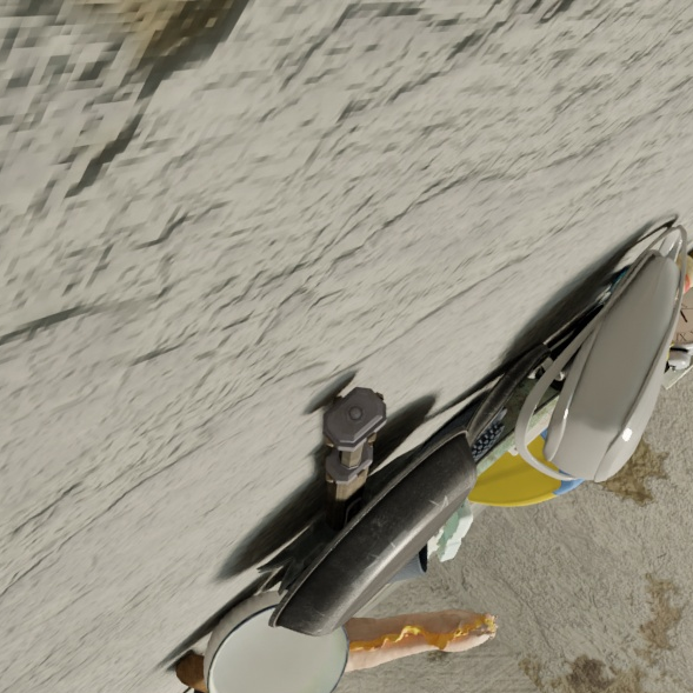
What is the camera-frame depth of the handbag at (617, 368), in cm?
89.9
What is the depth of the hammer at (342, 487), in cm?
64.0
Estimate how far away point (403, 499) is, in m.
0.77
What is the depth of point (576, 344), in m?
0.97
